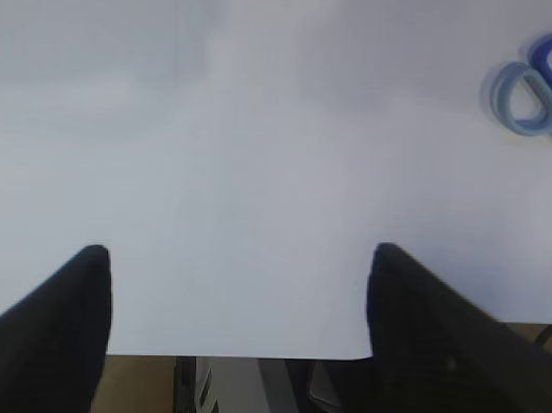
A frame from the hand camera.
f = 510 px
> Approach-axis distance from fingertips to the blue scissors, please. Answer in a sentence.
Measured along the approach axis, the fingertips are short of the blue scissors by 13.8 cm.
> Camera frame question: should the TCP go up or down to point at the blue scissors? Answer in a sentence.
To point straight at the blue scissors, the robot's hand shifts in its camera picture up.
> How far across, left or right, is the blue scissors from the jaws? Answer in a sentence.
The lateral move that lines the hand up with the blue scissors is 14.0 cm to the right.
